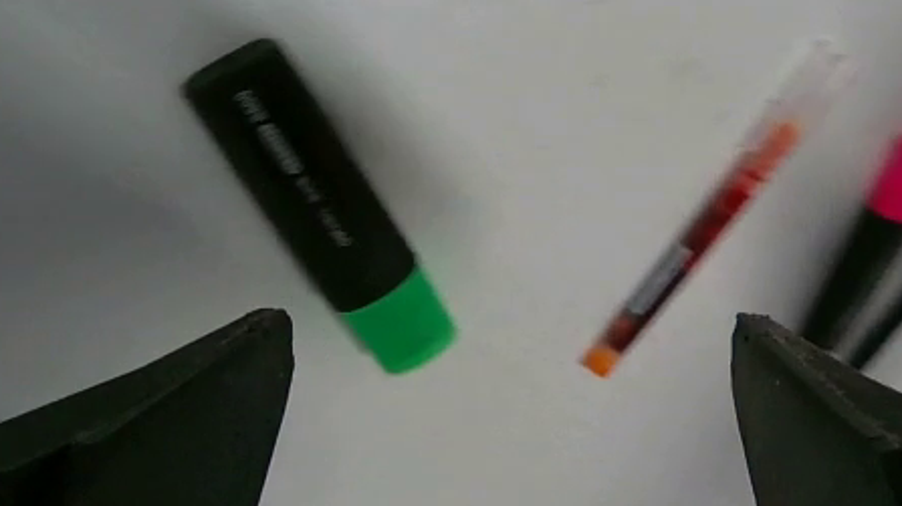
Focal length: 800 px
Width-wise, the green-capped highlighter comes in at 2.5 cm.
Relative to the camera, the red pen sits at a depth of 27.6 cm.
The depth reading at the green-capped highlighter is 19.3 cm.
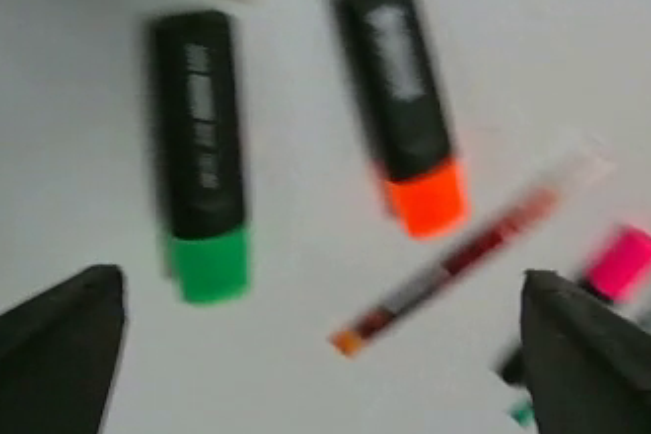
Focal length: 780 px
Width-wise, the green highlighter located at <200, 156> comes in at 2.7 cm.
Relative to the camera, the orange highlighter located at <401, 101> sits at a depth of 24.9 cm.
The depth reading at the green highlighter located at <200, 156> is 23.3 cm.
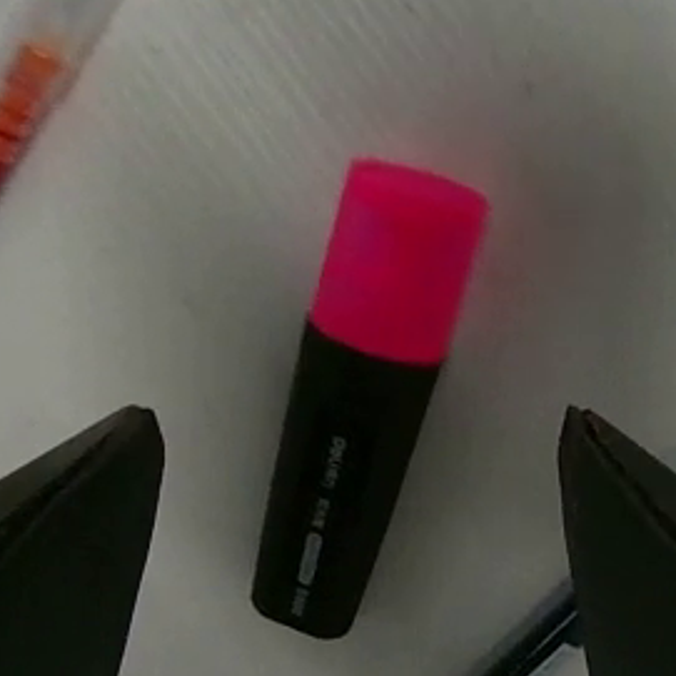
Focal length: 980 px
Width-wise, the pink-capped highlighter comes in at 2.6 cm.
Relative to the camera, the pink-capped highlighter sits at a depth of 18.8 cm.
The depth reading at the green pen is 20.7 cm.
